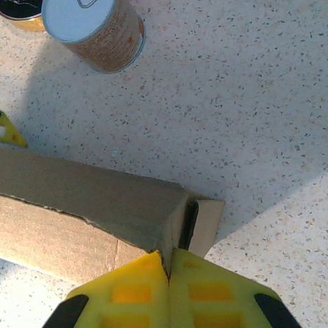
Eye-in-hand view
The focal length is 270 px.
The tin can at x=101, y=32 is positioned to the gripper's left.
Along where the gripper points, the separation between its tips and the tin can at x=101, y=32 is 18 centimeters.
